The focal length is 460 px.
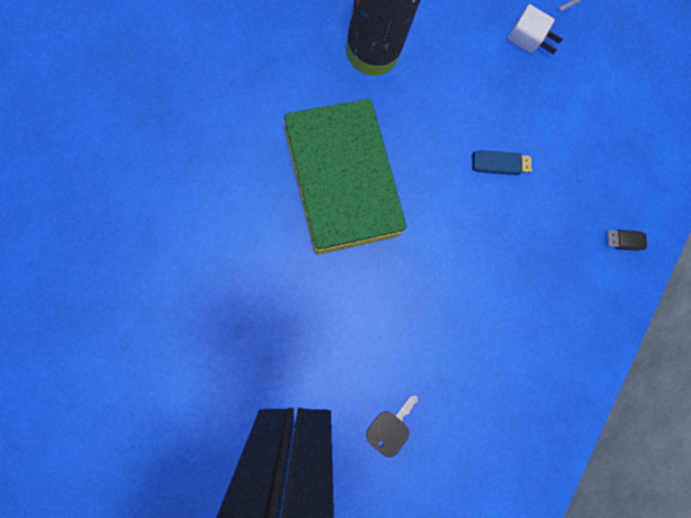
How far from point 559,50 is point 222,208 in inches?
13.29

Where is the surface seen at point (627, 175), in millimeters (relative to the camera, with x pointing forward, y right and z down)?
(410, 251, -74)

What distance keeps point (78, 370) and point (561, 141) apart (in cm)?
43.2

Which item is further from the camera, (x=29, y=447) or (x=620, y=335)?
(x=620, y=335)

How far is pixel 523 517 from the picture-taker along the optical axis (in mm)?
347

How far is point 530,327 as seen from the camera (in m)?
0.374

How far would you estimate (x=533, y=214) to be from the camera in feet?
1.289

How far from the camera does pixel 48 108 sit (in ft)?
1.188

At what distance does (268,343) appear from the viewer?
349 millimetres

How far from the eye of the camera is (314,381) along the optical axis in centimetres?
34.7

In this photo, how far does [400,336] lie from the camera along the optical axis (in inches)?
14.21

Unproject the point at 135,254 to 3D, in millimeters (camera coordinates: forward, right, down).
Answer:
(349, -159, -4)

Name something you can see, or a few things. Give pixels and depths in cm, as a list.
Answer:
- plug (500, 162): 38.8 cm
- key (390, 430): 34.4 cm
- sponge (343, 176): 35.1 cm

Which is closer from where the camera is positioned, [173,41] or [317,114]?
[317,114]

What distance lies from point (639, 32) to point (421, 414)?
41.1 cm

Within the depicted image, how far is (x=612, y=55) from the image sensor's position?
43.1cm

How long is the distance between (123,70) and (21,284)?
185 mm
